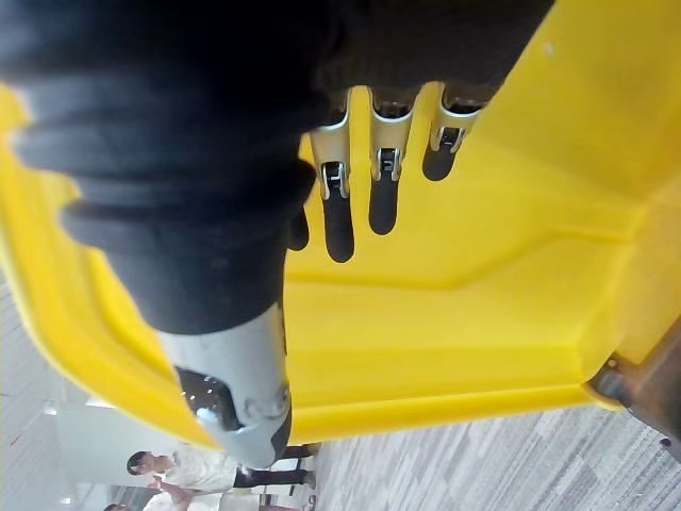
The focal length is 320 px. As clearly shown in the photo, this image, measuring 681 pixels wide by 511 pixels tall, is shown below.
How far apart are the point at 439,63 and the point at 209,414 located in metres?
0.08

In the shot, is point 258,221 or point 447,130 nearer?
point 258,221

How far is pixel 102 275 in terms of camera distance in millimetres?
149

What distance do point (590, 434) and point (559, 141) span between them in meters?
0.85

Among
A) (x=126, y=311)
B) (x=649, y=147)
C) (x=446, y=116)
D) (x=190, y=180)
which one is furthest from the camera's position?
(x=649, y=147)

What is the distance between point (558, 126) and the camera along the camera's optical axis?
0.18 m

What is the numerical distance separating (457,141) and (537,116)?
81 millimetres

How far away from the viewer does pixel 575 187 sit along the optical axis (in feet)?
0.69

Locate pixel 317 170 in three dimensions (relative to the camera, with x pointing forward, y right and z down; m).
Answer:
(0.135, -0.007, -0.041)

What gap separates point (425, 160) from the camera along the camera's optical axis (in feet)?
0.50

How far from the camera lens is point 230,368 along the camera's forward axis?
6.5 centimetres

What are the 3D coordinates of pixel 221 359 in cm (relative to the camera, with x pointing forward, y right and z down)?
(6.3, -2.2, 1.8)

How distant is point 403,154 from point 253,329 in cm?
10.9

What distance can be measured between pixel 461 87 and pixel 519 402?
20.8 centimetres

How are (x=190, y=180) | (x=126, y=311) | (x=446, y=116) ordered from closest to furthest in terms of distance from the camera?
(x=190, y=180) → (x=446, y=116) → (x=126, y=311)

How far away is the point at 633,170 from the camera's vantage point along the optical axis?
0.21 m

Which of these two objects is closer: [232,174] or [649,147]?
[232,174]

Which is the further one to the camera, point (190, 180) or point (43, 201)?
point (43, 201)

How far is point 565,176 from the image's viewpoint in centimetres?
20.4

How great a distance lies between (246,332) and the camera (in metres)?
0.06

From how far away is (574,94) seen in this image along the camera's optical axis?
170 millimetres

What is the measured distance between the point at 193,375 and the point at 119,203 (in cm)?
3.6

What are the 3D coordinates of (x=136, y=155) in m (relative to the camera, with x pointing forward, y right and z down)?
(0.042, -0.026, -0.015)
